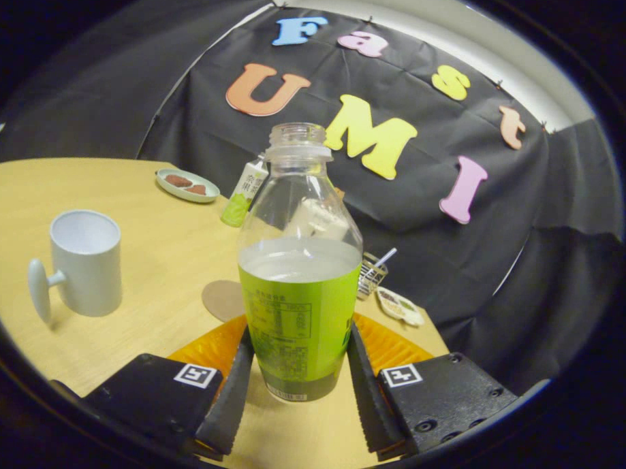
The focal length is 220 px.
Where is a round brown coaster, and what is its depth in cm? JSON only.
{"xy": [222, 293], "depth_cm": 30.4}
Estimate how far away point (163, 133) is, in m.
0.768
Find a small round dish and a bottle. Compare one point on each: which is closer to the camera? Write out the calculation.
Small round dish: at (197, 180), depth: about 69.5 cm
Bottle: at (300, 239), depth: about 9.4 cm
Compare the depths: 9.4 < 69.5
Closer to the camera: bottle
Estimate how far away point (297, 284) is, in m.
0.090
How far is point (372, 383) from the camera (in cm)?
6.5
